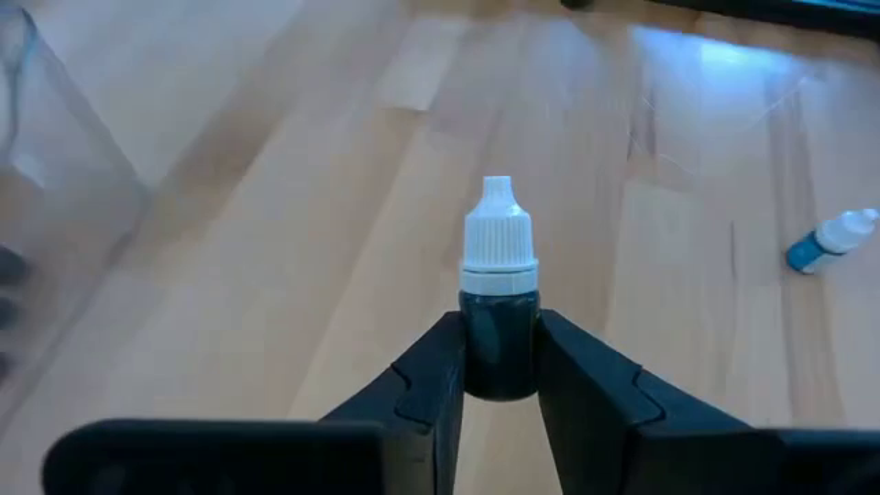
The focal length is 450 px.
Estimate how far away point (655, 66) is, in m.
0.340
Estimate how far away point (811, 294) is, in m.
0.246
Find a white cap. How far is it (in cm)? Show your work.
Position in the image: (499, 261)
Edges: (498, 176), (498, 294)
Size in pixels = 294 - 176 = 118 px
Real size ≈ 2.7 cm
Distance = focal length · real size / size in pixels = 450 · 2.7 / 118 = 10.3 cm
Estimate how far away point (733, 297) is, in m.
0.244
